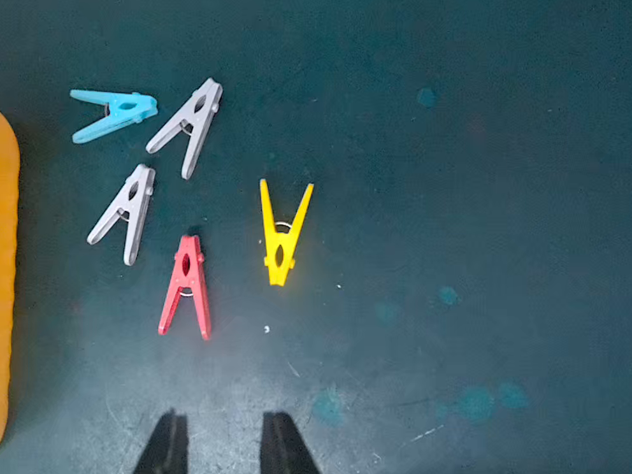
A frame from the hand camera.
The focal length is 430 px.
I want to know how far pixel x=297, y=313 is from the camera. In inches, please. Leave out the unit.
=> 10
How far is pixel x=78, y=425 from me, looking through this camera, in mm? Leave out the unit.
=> 245
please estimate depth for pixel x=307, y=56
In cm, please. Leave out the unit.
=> 26
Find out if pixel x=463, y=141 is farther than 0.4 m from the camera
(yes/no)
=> no
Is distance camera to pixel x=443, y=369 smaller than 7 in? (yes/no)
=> no
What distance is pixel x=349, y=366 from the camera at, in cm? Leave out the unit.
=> 26
